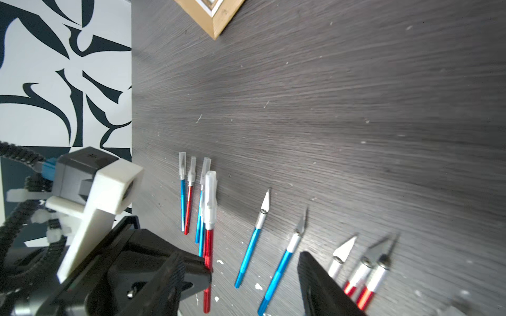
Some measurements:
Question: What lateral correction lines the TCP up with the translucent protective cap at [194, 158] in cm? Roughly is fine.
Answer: Left: 9 centimeters

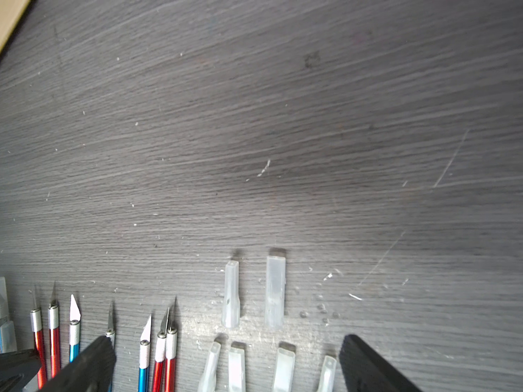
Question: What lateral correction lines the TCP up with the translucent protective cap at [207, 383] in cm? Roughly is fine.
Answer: Left: 2 centimeters

